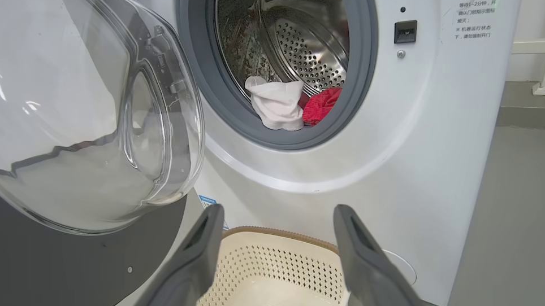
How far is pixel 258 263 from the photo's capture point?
607 mm

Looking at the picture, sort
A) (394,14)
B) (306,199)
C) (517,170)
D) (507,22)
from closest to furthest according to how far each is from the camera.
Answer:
(507,22)
(394,14)
(306,199)
(517,170)

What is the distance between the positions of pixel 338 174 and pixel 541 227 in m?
0.523

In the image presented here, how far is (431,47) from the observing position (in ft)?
1.003

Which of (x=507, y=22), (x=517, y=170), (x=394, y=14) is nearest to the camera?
(x=507, y=22)

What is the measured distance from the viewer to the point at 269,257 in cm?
58.9

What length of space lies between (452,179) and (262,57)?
24.08 inches

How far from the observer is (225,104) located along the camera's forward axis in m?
0.554

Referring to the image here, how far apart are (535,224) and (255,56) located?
0.789m

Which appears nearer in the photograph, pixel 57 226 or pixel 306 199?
pixel 57 226

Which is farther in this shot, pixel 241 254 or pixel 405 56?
pixel 241 254

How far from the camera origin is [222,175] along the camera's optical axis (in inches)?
24.52

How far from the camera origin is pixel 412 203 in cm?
39.0

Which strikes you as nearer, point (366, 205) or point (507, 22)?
point (507, 22)

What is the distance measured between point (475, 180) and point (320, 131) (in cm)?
21.1

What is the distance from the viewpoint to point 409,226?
0.413m

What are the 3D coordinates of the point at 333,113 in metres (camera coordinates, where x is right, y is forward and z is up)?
(0.086, 0.411, 0.056)

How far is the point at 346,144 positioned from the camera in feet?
1.405

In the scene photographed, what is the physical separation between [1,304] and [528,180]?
40.93 inches

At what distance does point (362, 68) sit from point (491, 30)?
0.130 m

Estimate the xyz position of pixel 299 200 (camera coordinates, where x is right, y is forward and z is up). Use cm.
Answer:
(5.0, 52.0, -9.0)

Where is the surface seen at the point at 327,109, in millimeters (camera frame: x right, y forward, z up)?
(91, 481, 72)

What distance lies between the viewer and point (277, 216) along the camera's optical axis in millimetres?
586
